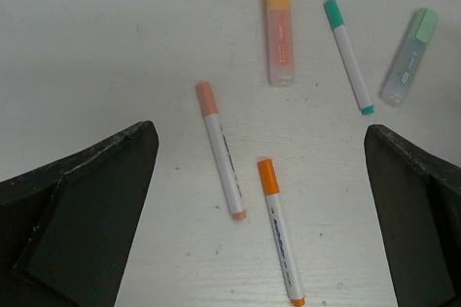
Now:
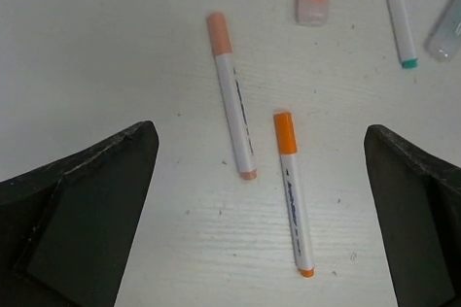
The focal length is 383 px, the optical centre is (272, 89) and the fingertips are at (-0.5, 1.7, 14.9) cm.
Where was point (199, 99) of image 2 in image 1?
[193, 154]
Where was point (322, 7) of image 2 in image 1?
[289, 71]
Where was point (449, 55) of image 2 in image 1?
[400, 100]
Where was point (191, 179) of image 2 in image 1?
[189, 224]
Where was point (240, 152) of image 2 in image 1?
[230, 195]
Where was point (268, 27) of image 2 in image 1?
[247, 90]
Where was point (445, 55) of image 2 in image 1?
[397, 101]
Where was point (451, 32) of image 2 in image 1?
[398, 81]
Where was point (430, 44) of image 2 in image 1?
[383, 92]
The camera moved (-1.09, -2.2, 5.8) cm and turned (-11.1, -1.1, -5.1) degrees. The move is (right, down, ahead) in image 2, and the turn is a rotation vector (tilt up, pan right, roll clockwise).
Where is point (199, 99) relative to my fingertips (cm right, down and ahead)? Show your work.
In image 1: (193, 154)
Lens distortion: small
With the camera's turn undone = (193, 154) rotated by (11.1, 1.1, 5.1) degrees = (199, 72)
Disparity in y = 72 − 99 = -27 px
Pixels from centre = 72 − 89 = -17 px
Depth = (focal length × move down − pixels from centre × move ahead) ÷ disparity = (383 × (-2.2) − (-17) × 5.8) ÷ (-27) = (-842.6 − (-98.6)) ÷ (-27) = -744 ÷ (-27) = 27.6 cm
Right of the camera = (x − centre x) × depth ÷ focal length = (199 − 272) × 27.6 ÷ 383 = -5.3 cm
Down from the camera = (y − centre y) × depth ÷ focal length = (99 − 89) × 27.6 ÷ 383 = 0.7 cm
Offset = (right, down, depth) − fingertips = (-5.3, 0.7, 27.6) − (-0.5, 1.7, 14.9) = (-4.8, -1.0, 12.7) cm
Between the fingers? no
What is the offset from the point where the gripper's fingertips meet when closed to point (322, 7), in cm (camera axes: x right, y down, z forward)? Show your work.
In image 1: (289, 71)
Lens distortion: small
With the camera's turn undone = (289, 71) rotated by (11.1, 1.1, 5.1) degrees = (302, -3)
Disparity in x = 302 − 322 = -20 px
Pixels from centre = 302 − 272 = 30 px
Depth = (focal length × move right − pixels from centre × move ahead) ÷ disparity = (383 × (-1.09) − 30 × 5.8) ÷ (-20) = (-417.47 − 174) ÷ (-20) = -591.47 ÷ (-20) = 29.6 cm
Right of the camera = (x − centre x) × depth ÷ focal length = (322 − 272) × 29.6 ÷ 383 = 3.9 cm
Down from the camera = (y − centre y) × depth ÷ focal length = (7 − 89) × 29.6 ÷ 383 = -6.3 cm
Offset = (right, down, depth) − fingertips = (3.9, -6.3, 29.6) − (-0.5, 1.7, 14.9) = (4.4, -8.0, 14.7) cm
Between the fingers? no
